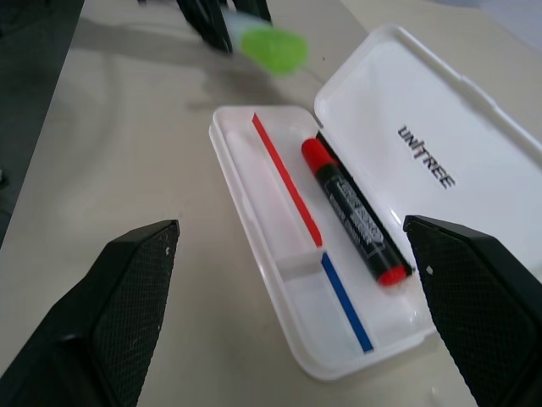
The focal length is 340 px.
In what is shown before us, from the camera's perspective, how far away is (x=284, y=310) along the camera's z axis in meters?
0.174

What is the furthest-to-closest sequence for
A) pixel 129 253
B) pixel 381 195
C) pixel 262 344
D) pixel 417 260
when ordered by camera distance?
1. pixel 381 195
2. pixel 262 344
3. pixel 417 260
4. pixel 129 253

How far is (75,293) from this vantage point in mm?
61

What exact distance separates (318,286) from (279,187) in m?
0.078

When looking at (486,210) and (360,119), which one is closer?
(486,210)

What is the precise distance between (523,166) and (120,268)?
0.199m

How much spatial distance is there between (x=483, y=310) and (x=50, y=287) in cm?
18.3

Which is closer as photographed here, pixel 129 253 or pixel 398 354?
pixel 129 253

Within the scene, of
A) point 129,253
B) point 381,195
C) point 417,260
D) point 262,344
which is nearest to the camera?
point 129,253

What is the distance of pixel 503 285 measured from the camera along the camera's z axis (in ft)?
0.203

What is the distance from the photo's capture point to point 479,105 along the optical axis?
19.1 cm

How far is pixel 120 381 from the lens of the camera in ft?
0.205

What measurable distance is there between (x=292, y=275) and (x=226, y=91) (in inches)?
7.43

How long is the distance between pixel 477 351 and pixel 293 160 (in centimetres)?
20.2

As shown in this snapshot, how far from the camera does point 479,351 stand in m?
0.068

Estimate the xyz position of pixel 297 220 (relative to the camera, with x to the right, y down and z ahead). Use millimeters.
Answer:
(21, 11, 222)

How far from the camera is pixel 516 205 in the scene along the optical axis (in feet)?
0.572

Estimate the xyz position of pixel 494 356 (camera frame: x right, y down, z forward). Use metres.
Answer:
(0.044, 0.029, 0.063)

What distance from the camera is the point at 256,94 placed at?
1.025ft

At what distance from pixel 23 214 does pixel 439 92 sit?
25.9 centimetres

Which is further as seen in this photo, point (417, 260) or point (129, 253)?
point (417, 260)

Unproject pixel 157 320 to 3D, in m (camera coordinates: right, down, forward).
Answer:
(-0.027, 0.029, 0.083)

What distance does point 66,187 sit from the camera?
0.203m
